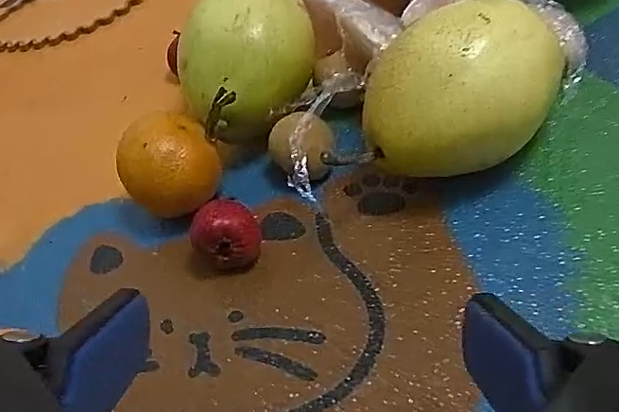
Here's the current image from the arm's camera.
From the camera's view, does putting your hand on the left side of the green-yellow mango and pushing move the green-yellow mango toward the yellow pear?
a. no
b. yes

b

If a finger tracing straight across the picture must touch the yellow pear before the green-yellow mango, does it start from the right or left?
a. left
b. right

b

